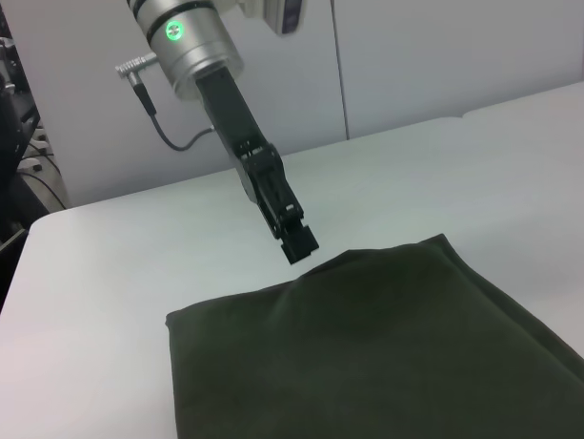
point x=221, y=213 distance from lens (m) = 0.659
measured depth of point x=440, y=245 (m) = 0.491
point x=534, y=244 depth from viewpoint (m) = 0.482
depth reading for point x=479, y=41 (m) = 0.841
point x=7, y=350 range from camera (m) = 0.472
